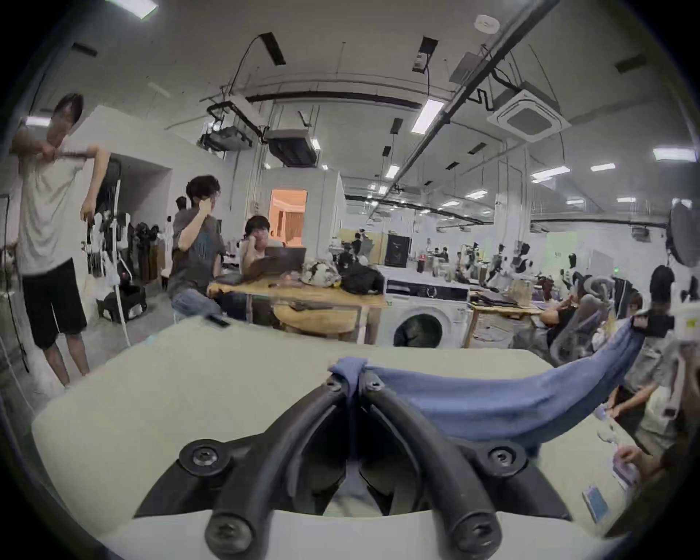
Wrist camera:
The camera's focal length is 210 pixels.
- Does the table at column 211, row 378 fall at a range of less than 0.3 m from the camera?
[a] Yes [b] No
- [b] No
- Does point column 185, row 156 fall at a range of less than 1.3 m from the camera?
[a] Yes [b] No
- [b] No
- Does point column 233, row 220 fall at a range of less than 2.2 m from the camera?
[a] No [b] Yes
- [a] No
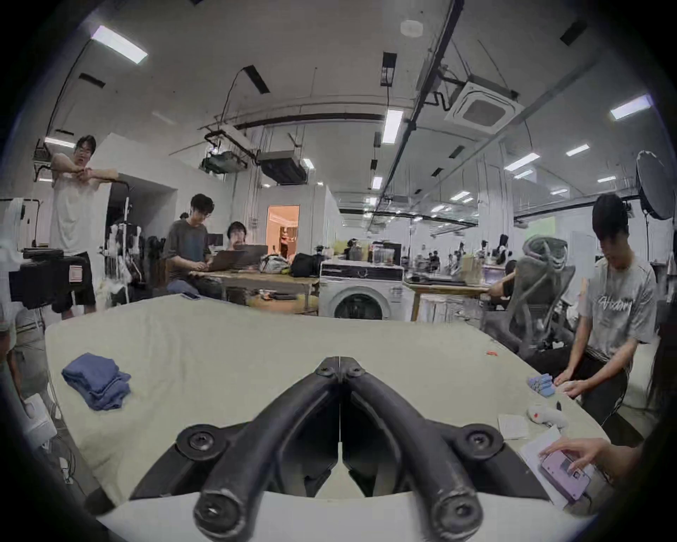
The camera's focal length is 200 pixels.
- Does point column 234, row 174 fall at a range of less than 4 m from the camera?
[a] Yes [b] No
- [b] No
- Does the pale green counter at column 227, row 336 fall at a range of less than 1 m from the camera?
[a] No [b] Yes
- [b] Yes
- Does point column 240, row 282 fall at a range of less than 0.9 m from the camera?
[a] Yes [b] No
- [b] No
